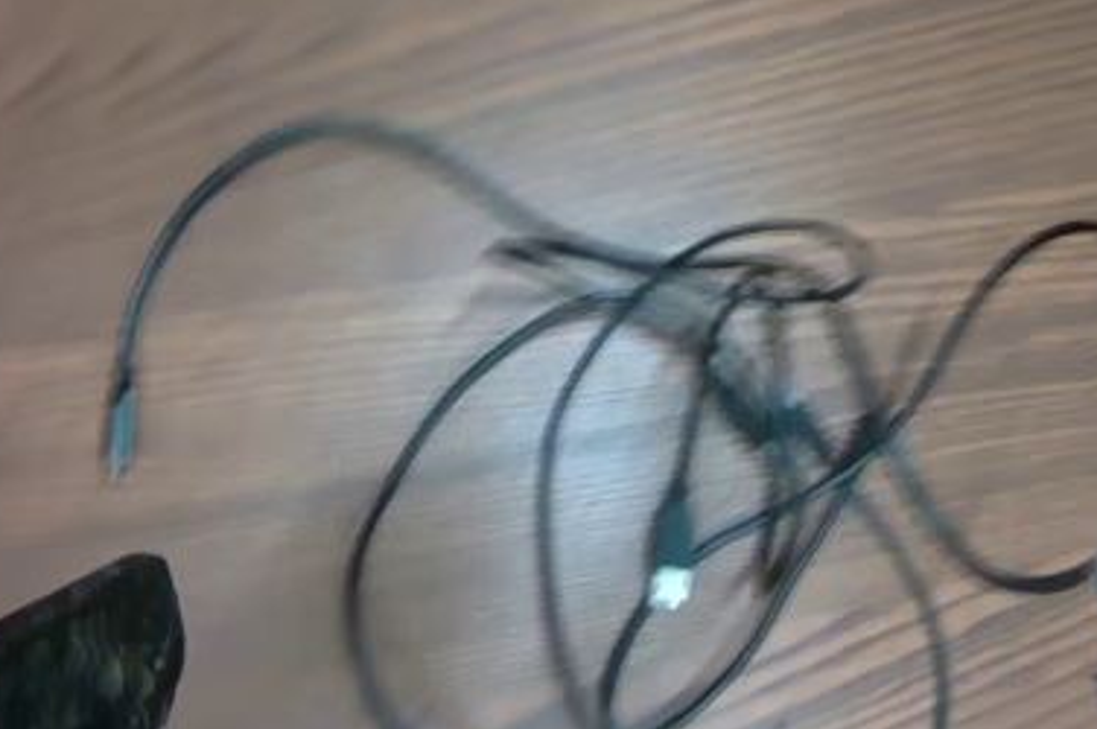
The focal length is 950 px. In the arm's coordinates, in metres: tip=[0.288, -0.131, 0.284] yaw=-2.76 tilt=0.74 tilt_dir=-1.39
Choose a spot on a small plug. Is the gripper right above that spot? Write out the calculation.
Small plug: pixel (672, 529)
Going straight down, the gripper lands at: (517, 556)
Offset right in the picture ≈ 0.061 m
Offset up in the picture ≈ 0.011 m
Picture right, in the arm's axes = (cos(yaw), sin(yaw)) = (cos(-2.76), sin(-2.76)) = (-0.928, -0.372)
Picture up, in the arm's axes = (-sin(yaw), cos(yaw)) = (0.372, -0.928)
Move = offset right × picture right + offset up × picture up = 0.061 × (-0.928, -0.372) + 0.011 × (0.372, -0.928) = (-0.053, -0.033) m
New position = tip + move = (0.288, -0.131) + (-0.053, -0.033) = (0.235, -0.164) m
Length of the move = √((-0.053)² + (-0.033)²) = 0.062 m
Lined up (within 0.02 m)? 0.062 ≥ 0.02, so no
